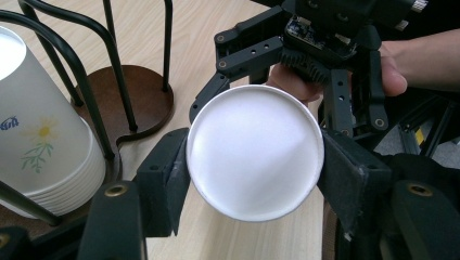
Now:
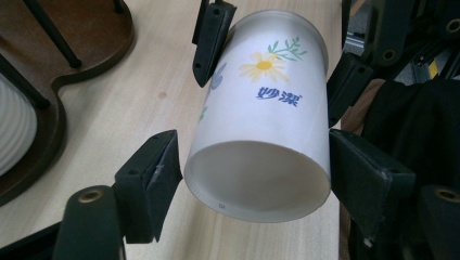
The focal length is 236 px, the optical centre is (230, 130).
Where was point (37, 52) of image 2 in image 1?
[108, 117]
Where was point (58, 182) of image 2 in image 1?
hidden
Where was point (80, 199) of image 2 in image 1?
on the gripper
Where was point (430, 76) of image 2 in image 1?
[417, 143]
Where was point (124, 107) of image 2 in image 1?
hidden
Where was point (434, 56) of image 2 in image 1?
[419, 125]
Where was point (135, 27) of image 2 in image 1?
[174, 102]
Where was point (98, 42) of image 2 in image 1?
[149, 112]
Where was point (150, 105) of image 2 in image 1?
hidden
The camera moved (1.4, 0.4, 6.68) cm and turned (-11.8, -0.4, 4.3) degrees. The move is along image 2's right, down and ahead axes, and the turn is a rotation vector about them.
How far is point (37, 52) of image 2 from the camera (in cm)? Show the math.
In image 1: (108, 117)
Lens distortion: small
Without the rotation = (108, 117) rotated by (11.8, 0.4, -4.3) degrees = (104, 77)
Disparity in x = 104 - 37 = 67 px
Pixels from centre = 104 - 230 = -126 px
Depth = (focal length * move right - pixels from centre * move ahead) / disparity = (236 * 1.4 - (-126) * 6.68) / 67 = (330.4 - (-841.68)) / 67 = 1172.08 / 67 = 17.5 cm
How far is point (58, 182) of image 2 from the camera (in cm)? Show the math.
In image 1: hidden, so can't triangulate
Estimated depth ~ 14.8 cm
